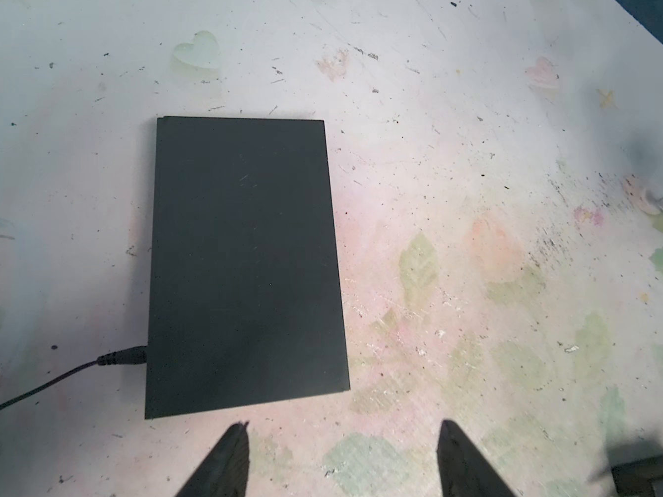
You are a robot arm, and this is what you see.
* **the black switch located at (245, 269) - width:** 0.10 m.
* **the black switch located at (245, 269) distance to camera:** 0.19 m.
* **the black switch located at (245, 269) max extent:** 0.16 m.
